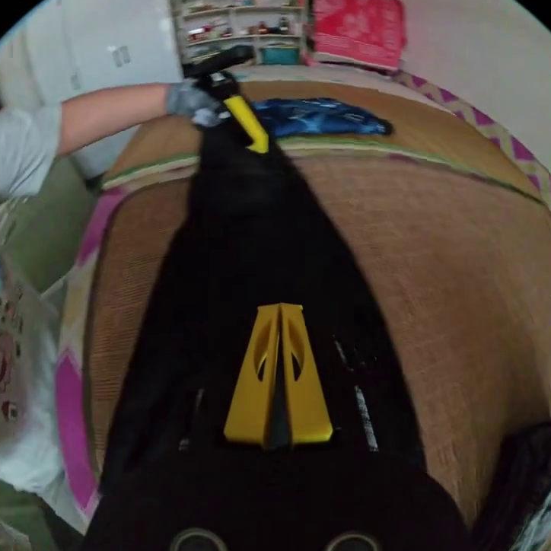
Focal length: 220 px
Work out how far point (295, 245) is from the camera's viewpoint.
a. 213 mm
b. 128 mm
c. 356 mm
c.
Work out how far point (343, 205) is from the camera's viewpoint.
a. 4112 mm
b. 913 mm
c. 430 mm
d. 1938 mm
c.
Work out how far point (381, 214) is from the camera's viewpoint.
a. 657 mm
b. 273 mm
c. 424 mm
c.
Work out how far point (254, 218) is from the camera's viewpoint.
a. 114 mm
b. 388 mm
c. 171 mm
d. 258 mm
b.
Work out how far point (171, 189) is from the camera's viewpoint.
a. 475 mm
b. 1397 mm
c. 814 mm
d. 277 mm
a.
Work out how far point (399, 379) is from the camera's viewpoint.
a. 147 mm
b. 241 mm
b.
